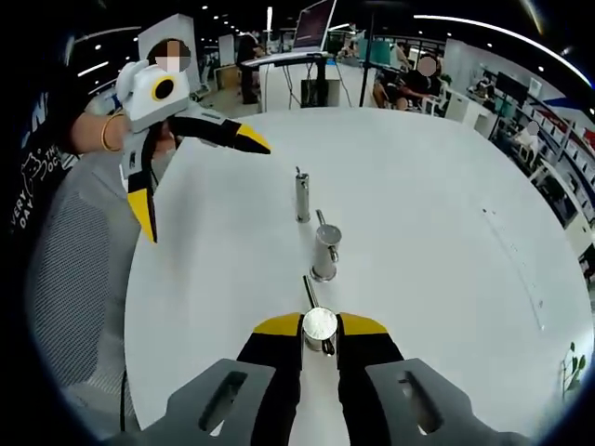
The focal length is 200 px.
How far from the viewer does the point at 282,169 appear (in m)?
0.309

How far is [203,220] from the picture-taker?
0.792 feet

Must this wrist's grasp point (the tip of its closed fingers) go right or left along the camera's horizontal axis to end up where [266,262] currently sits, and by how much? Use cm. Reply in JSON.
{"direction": "left", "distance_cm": 5.0}

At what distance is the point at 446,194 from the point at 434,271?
0.170 meters

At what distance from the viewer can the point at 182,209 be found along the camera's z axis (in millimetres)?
255

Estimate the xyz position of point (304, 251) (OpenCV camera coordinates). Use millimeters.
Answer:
(-6, 25, 215)

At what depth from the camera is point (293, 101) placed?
5.442 ft

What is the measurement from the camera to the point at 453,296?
0.575 feet

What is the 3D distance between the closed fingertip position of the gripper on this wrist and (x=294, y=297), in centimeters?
6.0

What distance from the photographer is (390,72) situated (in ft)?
5.590

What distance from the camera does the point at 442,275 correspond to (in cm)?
19.3

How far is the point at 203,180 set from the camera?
296 millimetres

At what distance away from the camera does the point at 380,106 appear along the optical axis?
1.751 m

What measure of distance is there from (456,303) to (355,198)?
0.631 feet

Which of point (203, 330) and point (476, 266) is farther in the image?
point (476, 266)

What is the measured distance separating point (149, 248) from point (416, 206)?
0.393m

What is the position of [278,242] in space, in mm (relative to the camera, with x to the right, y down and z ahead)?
(-35, 17, 222)

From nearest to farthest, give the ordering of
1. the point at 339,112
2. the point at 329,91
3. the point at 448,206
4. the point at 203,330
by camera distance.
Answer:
the point at 203,330
the point at 448,206
the point at 339,112
the point at 329,91

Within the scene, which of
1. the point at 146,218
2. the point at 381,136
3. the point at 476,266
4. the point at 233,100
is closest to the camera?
the point at 146,218

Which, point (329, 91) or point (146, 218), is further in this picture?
point (329, 91)

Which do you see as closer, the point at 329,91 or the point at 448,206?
the point at 448,206

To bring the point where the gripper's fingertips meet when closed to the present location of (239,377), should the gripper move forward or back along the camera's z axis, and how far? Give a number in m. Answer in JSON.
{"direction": "back", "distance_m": 0.075}

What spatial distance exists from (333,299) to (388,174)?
23.3 centimetres

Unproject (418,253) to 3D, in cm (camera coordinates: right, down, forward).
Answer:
(13.2, 3.0, 21.3)

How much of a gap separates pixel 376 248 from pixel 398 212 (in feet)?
0.245

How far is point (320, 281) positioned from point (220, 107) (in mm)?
3757

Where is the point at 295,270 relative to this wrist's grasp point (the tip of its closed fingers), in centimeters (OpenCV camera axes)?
(-1.9, -1.8, 7.5)
